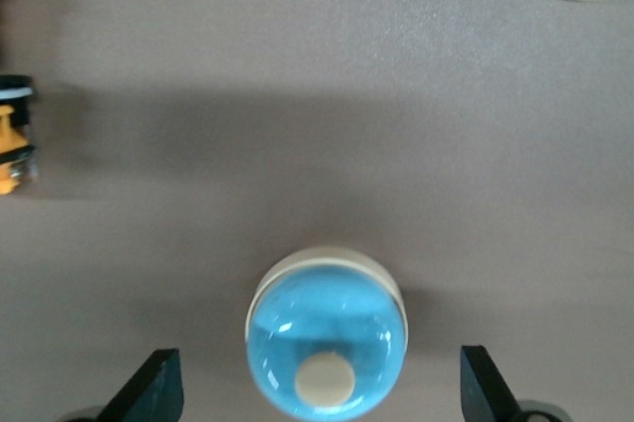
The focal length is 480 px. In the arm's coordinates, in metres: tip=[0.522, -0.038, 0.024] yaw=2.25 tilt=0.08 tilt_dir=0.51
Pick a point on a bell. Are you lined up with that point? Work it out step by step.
Bell: pixel (326, 333)
Going straight down, the gripper lands at: (320, 356)
Offset right in the picture ~ 0.002 m
Offset up in the picture ~ 0.009 m
Picture right, in the arm's axes = (cos(yaw), sin(yaw)) = (cos(2.25), sin(2.25)) = (-0.628, 0.778)
Picture up, in the arm's axes = (-sin(yaw), cos(yaw)) = (-0.778, -0.628)
Move = offset right * picture right + offset up * picture up = 0.002 * (-0.628, 0.778) + 0.009 * (-0.778, -0.628) = (-0.008, -0.004) m
New position = tip + move = (0.522, -0.038) + (-0.008, -0.004) = (0.514, -0.042) m
Distance to move = sqrt((-0.008)**2 + (-0.004)**2) = 0.009 m
Lined up (within 0.02 m)? 0.009 < 0.02, so yes
